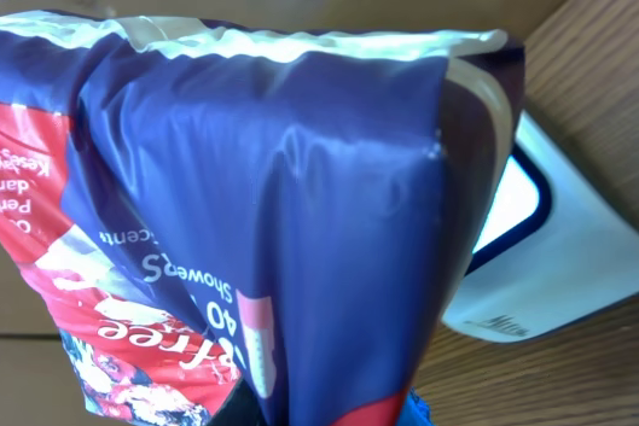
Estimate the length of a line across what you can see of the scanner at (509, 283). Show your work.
Actual size ≈ 8.5 cm
Edge pixels: (461, 332), (598, 193)
Size in the image = √((598 - 461)² + (332 - 193)²) = 195 px
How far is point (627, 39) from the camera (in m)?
0.195
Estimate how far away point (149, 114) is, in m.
0.070
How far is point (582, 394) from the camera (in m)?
0.182
